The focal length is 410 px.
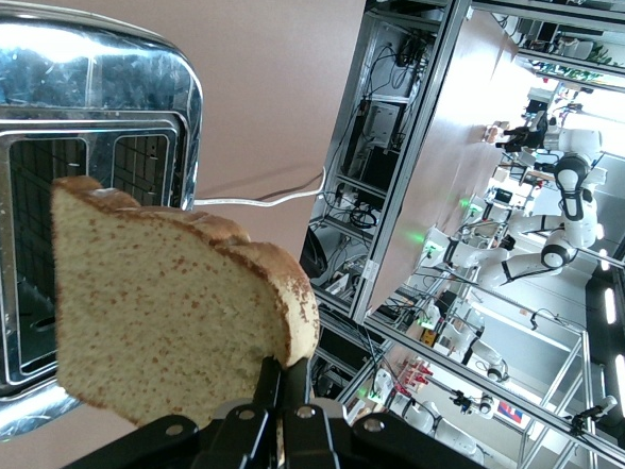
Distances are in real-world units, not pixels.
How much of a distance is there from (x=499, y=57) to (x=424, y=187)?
67.3 centimetres

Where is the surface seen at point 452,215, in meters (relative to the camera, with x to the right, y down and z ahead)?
(0.780, -0.107, 2.291)

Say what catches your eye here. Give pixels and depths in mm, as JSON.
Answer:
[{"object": "bread", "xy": [171, 312], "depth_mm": 173}, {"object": "toaster", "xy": [87, 132], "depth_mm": 208}]

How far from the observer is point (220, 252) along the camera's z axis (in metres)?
0.15

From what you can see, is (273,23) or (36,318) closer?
(36,318)

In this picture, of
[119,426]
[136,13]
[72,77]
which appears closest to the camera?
[72,77]

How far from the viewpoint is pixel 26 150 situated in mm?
204

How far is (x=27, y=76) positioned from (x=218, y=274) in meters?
0.12

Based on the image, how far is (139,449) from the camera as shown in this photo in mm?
101

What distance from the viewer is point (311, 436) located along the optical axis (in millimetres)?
104

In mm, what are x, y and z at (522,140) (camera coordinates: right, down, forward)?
(759, -339, 1473)

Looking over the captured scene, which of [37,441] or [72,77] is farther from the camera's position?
[37,441]

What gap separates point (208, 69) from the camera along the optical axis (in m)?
0.49

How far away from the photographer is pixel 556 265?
1614 millimetres

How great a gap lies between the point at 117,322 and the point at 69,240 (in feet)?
0.14

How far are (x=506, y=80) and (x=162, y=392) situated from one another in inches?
88.67

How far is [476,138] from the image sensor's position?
6.570ft

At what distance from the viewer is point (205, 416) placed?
172 mm
